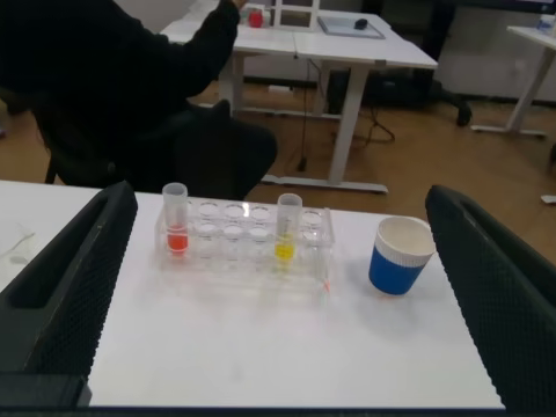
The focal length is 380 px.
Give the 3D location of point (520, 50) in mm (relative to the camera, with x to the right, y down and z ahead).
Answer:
(1948, -1273, 3151)

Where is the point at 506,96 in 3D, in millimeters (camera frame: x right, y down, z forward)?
(1973, -967, 3377)

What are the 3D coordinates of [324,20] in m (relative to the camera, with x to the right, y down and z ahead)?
(0.249, -1.014, 2.049)

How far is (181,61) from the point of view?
0.907 meters

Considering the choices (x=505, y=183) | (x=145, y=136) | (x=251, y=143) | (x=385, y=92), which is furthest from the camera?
(x=385, y=92)

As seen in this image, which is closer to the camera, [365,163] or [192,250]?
[192,250]

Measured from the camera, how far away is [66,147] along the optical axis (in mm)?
1074

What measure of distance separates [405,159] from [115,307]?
2200 mm

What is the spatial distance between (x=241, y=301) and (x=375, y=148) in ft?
7.022

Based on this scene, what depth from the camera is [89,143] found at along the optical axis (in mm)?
943

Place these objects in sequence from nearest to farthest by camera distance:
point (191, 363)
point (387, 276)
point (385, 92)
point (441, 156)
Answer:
point (191, 363) → point (387, 276) → point (441, 156) → point (385, 92)

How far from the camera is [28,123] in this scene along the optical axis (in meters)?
2.296

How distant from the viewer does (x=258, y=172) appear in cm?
134.3

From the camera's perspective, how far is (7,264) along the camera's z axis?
0.449m

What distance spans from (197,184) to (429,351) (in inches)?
33.07

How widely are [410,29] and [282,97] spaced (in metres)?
1.063

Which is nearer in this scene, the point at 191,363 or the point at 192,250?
the point at 191,363

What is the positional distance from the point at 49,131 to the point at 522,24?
3440 millimetres

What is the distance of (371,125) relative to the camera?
8.970 ft

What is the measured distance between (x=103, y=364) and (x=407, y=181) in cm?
202.2

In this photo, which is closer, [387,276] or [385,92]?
[387,276]

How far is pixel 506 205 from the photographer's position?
6.784 ft

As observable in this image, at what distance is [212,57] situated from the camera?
3.211ft
